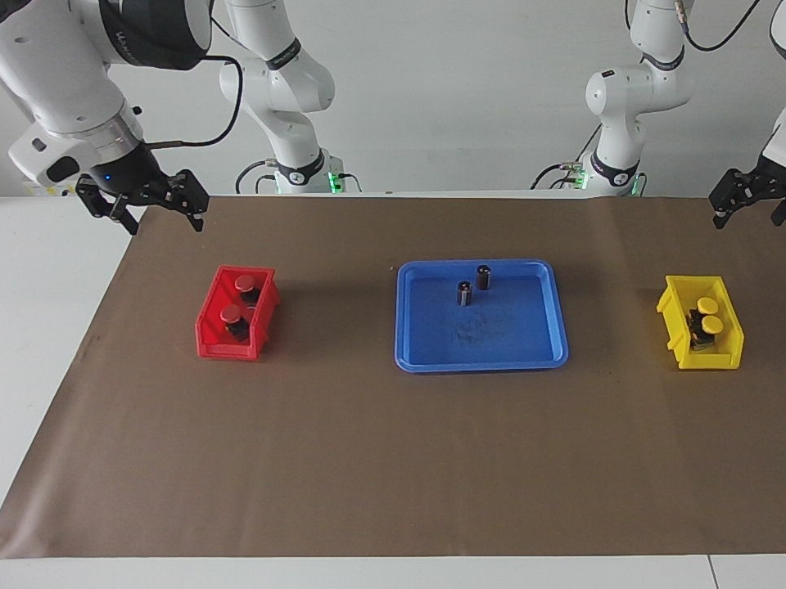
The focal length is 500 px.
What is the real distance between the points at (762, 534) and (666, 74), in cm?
91.3
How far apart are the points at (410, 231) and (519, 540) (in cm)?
69.2
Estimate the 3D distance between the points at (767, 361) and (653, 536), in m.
0.439
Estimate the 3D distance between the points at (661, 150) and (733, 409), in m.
1.301
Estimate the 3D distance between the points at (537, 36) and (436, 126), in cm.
45.6
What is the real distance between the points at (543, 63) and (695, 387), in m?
1.153
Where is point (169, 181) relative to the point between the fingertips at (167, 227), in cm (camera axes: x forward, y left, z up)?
-8.1, -4.9, 5.0
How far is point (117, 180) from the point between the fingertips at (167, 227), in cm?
14.2
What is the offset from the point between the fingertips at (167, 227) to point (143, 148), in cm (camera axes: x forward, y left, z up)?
-12.3, -4.2, 8.1
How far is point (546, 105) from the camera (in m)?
1.759
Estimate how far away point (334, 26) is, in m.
1.506
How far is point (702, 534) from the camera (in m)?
0.804
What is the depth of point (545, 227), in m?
1.194
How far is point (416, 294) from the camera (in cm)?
106.7
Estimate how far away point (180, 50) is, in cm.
54.3
